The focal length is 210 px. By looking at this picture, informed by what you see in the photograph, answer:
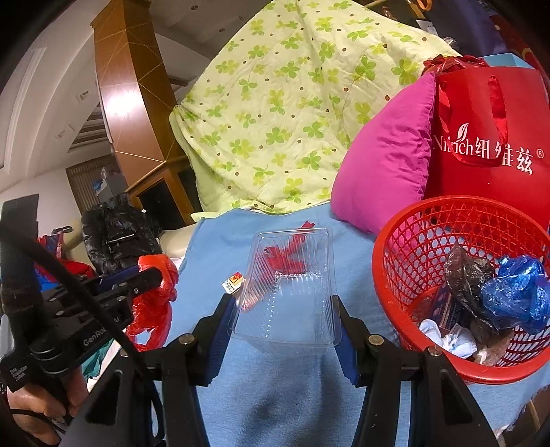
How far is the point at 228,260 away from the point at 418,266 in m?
0.528

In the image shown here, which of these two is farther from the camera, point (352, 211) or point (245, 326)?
point (352, 211)

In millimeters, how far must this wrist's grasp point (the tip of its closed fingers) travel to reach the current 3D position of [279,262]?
40

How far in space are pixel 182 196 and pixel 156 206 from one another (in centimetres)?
20.3

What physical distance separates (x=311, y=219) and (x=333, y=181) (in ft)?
1.074

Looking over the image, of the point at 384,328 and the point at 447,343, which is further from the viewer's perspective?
the point at 384,328

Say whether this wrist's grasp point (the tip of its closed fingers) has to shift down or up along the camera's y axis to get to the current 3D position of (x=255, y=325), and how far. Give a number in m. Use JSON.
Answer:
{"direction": "down", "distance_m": 0.019}

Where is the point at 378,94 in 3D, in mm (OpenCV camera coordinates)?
(345, -512, 537)

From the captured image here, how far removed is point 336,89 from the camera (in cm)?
67.7

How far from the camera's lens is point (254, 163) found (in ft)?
3.330

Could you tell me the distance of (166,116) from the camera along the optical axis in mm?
1002

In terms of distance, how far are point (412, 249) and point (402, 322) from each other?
149 mm

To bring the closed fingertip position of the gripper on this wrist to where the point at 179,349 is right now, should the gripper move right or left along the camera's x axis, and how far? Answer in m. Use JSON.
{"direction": "left", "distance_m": 0.042}

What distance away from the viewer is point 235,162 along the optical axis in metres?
1.008

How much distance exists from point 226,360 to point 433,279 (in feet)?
1.134

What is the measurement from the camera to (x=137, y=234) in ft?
2.804

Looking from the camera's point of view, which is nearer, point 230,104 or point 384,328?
point 384,328

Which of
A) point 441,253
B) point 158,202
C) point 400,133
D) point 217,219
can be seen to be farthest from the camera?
point 158,202

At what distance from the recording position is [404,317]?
0.391 feet

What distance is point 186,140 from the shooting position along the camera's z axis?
3.328 ft

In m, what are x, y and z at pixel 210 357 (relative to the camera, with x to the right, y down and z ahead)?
(-0.028, 0.048, 0.075)

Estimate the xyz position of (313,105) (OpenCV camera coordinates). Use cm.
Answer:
(17.4, -68.0, 88.2)

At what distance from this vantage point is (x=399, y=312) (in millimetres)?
124

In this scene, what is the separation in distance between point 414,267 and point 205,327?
0.838 ft

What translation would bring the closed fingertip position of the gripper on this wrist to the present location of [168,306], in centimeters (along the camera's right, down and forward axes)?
(-11.4, 2.9, 6.1)

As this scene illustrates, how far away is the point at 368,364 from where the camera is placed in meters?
0.069

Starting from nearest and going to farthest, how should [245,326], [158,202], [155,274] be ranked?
[245,326] → [155,274] → [158,202]
